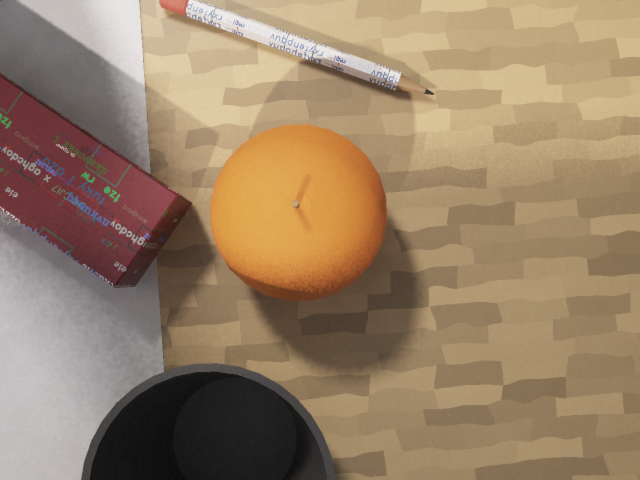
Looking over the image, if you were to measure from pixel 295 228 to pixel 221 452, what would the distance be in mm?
125

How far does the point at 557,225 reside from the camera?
34.7 centimetres

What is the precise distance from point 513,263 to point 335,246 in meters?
0.108

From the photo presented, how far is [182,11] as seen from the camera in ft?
1.129

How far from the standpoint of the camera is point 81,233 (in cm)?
31.0

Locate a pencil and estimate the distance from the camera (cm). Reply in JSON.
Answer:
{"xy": [294, 44], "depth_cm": 34.2}

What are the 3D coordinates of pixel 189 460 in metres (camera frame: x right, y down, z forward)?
(-0.061, 0.102, 0.337)

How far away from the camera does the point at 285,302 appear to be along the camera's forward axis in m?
0.345

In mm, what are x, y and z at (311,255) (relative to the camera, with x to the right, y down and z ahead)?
(-3, 6, 281)

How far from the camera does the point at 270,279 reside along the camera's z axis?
288 millimetres

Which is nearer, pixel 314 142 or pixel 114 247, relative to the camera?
pixel 314 142

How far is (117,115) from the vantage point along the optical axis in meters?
0.348

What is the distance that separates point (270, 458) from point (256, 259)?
10.8 cm

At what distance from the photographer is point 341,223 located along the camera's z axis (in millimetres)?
280

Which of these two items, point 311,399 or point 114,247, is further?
point 311,399

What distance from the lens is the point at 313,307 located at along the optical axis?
345 mm

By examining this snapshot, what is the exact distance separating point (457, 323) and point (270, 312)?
0.292 ft

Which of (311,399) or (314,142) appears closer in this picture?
(314,142)
